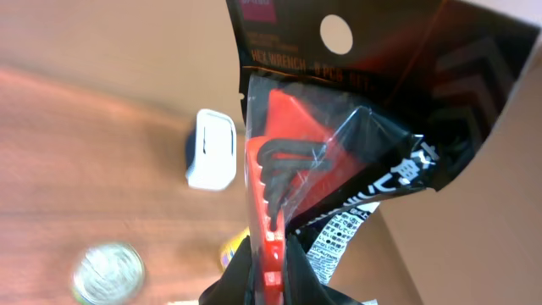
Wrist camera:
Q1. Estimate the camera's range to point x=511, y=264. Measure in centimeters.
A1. ~74.3 centimeters

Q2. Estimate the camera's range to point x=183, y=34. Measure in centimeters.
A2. ~46.6 centimeters

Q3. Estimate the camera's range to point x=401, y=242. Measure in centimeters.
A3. ~97.2 centimeters

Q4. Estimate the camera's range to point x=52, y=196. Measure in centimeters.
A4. ~38.0 centimeters

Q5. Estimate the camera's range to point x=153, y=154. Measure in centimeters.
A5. ~52.8 centimeters

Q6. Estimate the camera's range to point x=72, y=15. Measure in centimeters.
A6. ~39.9 centimeters

